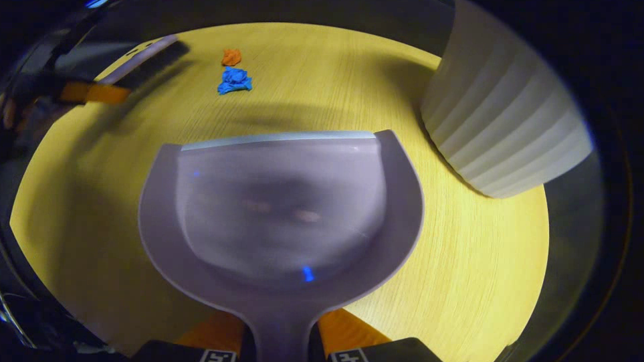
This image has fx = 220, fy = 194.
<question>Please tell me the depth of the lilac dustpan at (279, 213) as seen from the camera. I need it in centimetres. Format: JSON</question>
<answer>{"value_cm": 15.0}</answer>
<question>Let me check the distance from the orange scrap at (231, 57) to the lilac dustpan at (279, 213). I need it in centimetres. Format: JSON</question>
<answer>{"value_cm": 26.8}</answer>
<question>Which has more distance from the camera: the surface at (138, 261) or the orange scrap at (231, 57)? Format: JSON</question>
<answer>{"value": "orange scrap at (231, 57)"}</answer>
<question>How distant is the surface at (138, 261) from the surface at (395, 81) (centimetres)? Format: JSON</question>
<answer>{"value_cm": 39.6}</answer>
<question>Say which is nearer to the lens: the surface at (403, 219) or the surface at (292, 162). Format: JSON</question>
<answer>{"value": "surface at (403, 219)"}</answer>
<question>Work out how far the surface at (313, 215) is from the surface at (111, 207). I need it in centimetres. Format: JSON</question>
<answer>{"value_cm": 20.8}</answer>
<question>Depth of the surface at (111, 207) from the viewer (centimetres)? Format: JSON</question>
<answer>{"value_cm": 13.7}</answer>
